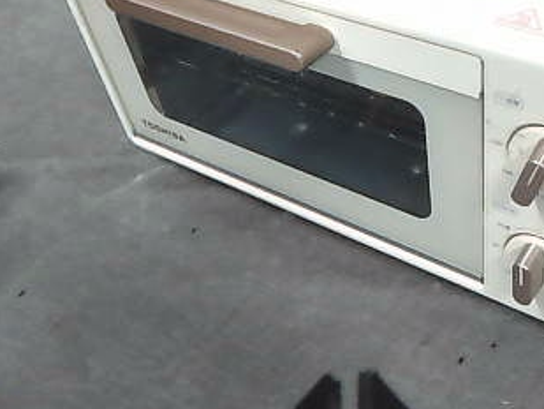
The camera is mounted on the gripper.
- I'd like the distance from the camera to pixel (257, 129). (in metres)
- I'd say 0.508 metres.
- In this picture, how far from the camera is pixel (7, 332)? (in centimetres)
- 54.1 centimetres from the camera.
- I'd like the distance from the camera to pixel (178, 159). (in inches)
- Looks like 23.4 inches.
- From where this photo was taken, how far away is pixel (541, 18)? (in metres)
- Roughly 0.338 metres from the viewpoint.
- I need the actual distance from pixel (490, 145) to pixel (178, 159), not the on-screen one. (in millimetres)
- About 283 millimetres, straight-line.
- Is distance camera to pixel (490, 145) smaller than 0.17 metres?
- No.
